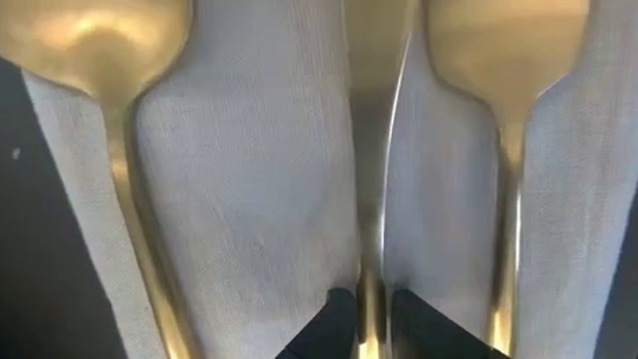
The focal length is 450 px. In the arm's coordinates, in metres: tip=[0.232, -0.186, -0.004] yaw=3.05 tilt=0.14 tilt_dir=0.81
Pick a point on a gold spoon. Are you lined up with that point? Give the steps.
Gold spoon: at (113, 43)
Spot straight below the gripper: (376, 312)
Gap right in the picture: about -0.050 m
Gap up in the picture: about 0.060 m
Picture right, in the arm's axes = (cos(yaw), sin(yaw)) = (cos(3.05), sin(3.05)) = (-0.996, 0.091)
Picture up, in the arm's axes = (-sin(yaw), cos(yaw)) = (-0.091, -0.996)
Move = gap right * picture right + gap up * picture up = -0.050 * (-0.996, 0.091) + 0.060 * (-0.091, -0.996) = (0.044, -0.064) m
Target = tip + move = (0.232, -0.186) + (0.044, -0.064) = (0.276, -0.250) m
Distance to move = sqrt(0.044^2 + (-0.064)^2) = 0.078 m
Lined up (within 0.02 m)? 0.078 >= 0.02, so no
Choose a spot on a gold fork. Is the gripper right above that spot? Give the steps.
Gold fork: at (501, 43)
Spot straight below the gripper: (376, 312)
Gap right in the picture: about 0.019 m
Gap up in the picture: about 0.060 m
Picture right, in the arm's axes = (cos(yaw), sin(yaw)) = (cos(3.05), sin(3.05)) = (-0.996, 0.091)
Picture up, in the arm's axes = (-sin(yaw), cos(yaw)) = (-0.091, -0.996)
Move = gap right * picture right + gap up * picture up = 0.019 * (-0.996, 0.091) + 0.060 * (-0.091, -0.996) = (-0.024, -0.058) m
Target = tip + move = (0.232, -0.186) + (-0.024, -0.058) = (0.208, -0.244) m
Distance to move = sqrt((-0.024)^2 + (-0.058)^2) = 0.063 m
Lined up (within 0.02 m)? 0.063 >= 0.02, so no
